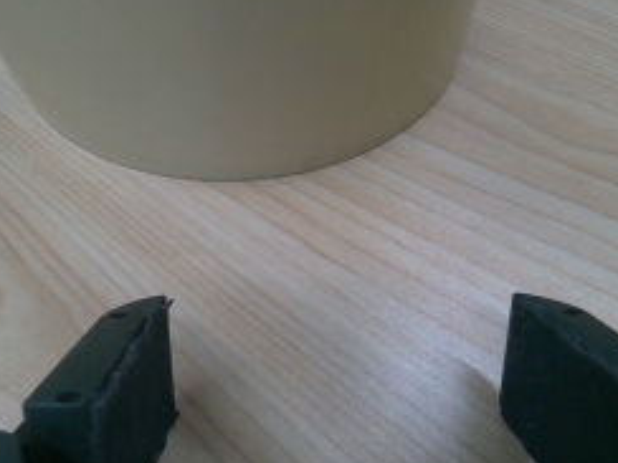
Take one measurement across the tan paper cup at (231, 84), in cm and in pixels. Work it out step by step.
Actual span ≈ 10.7 cm
Endpoints: (21, 84), (447, 84)
Apparent span = 447 - 21 = 426 px
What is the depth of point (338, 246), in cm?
12.5
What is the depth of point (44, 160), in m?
0.14
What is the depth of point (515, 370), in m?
0.09
